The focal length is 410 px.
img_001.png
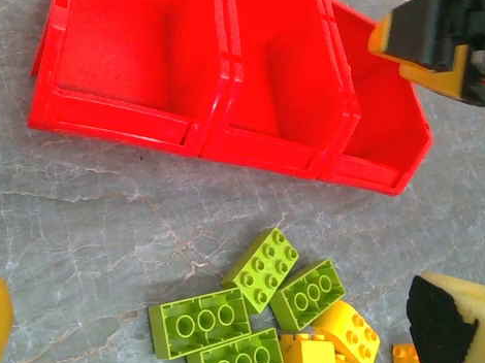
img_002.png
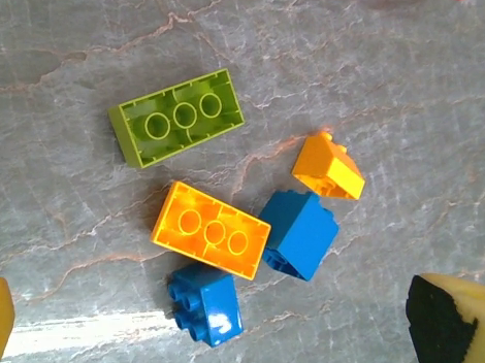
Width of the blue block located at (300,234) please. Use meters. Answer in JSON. {"estimate_m": 0.043}
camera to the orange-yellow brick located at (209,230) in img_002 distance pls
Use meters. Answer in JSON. {"estimate_m": 0.213}
